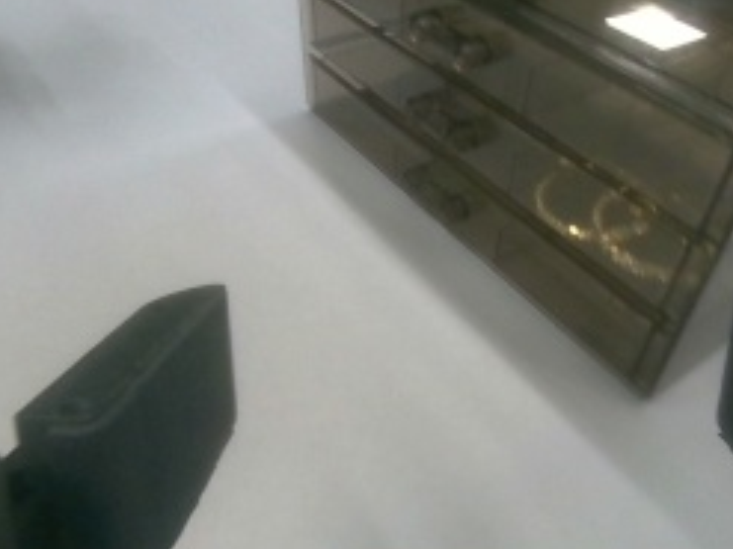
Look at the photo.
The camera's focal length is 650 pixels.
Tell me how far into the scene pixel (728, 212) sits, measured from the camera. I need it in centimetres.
16.5 cm
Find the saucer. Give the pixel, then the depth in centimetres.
not in view
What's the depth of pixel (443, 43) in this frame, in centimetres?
23.7 cm
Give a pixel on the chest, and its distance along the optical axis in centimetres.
(595, 114), 18.9 cm
